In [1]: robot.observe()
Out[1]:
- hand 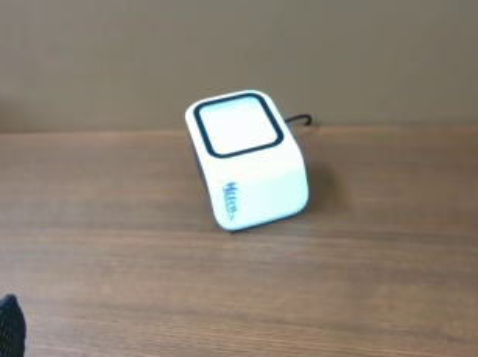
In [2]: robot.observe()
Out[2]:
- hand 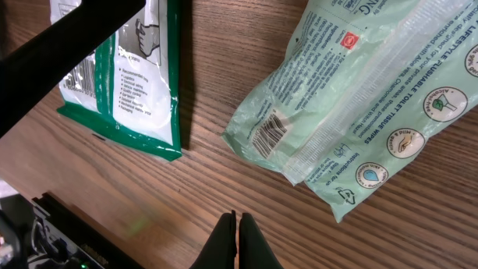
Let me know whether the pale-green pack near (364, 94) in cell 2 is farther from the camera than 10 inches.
No
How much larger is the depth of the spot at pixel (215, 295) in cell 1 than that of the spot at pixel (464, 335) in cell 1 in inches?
The spot at pixel (215, 295) in cell 1 sits 2.8 inches further back.
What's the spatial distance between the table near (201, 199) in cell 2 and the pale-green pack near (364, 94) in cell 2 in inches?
5.9 inches or so.
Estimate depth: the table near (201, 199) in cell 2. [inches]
The depth is 8.2 inches.
